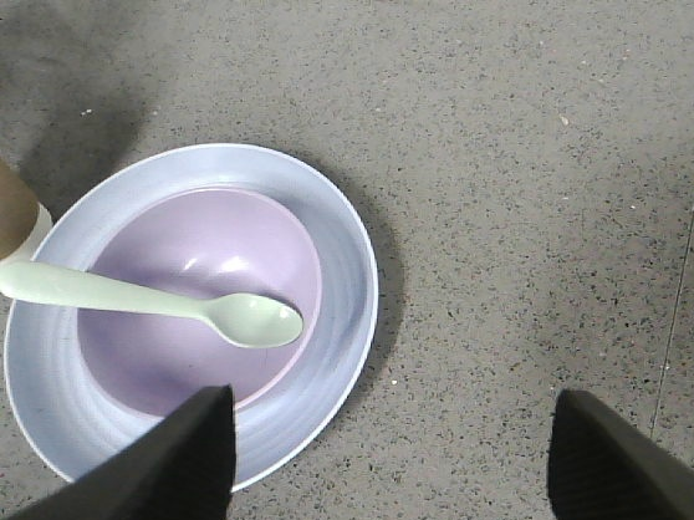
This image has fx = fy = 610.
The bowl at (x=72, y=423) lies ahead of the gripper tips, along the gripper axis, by two hundred millimetres.
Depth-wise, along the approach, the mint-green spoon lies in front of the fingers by two hundred twenty-seven millimetres.
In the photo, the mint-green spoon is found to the left of the gripper.
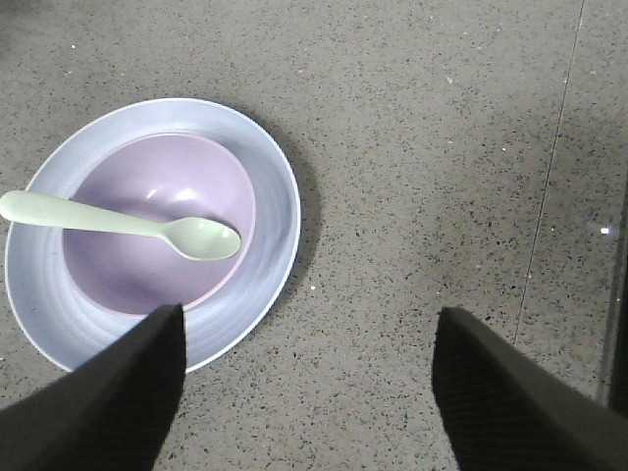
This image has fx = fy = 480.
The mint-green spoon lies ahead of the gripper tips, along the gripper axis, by two hundred thirty-one millimetres.
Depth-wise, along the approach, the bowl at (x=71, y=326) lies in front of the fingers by two hundred one millimetres.
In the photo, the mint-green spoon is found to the left of the gripper.
